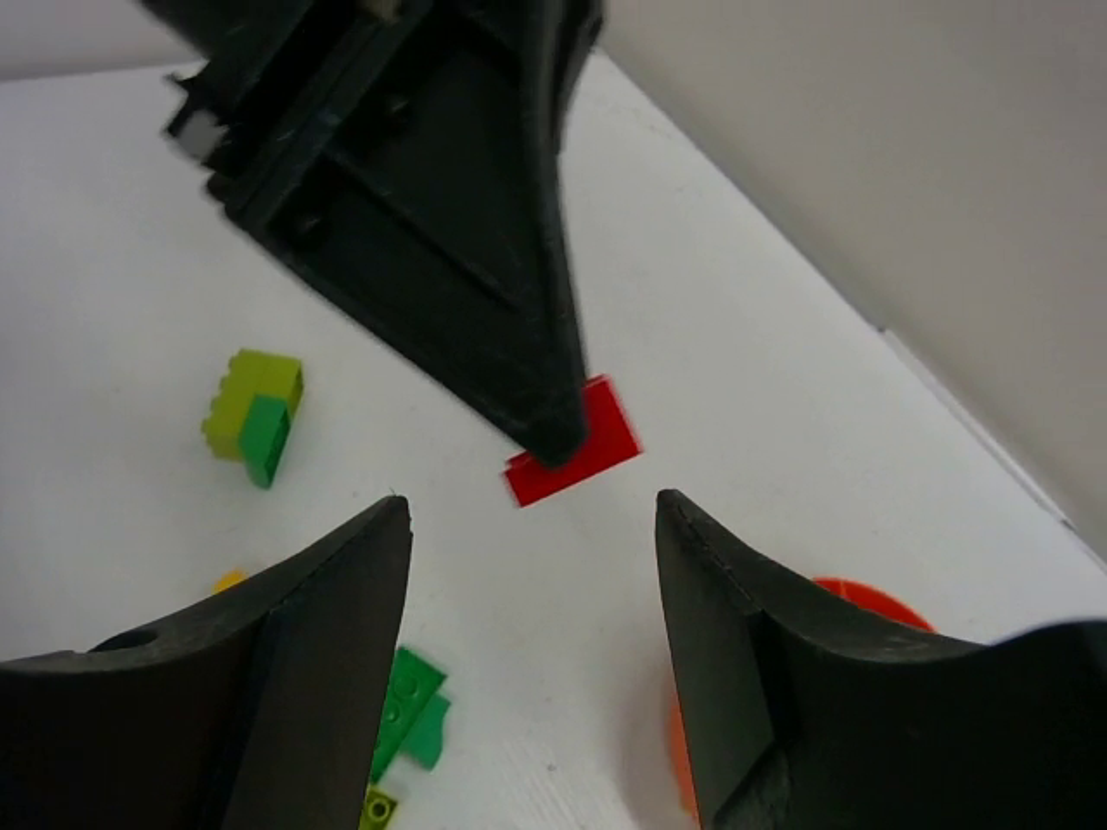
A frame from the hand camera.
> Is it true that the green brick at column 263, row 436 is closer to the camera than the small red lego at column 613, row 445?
No
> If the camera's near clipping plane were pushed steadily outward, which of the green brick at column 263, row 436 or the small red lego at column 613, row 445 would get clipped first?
The small red lego
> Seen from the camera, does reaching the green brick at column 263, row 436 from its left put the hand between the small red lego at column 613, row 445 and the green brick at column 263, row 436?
No
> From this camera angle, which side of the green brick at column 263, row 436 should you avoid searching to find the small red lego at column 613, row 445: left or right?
Left
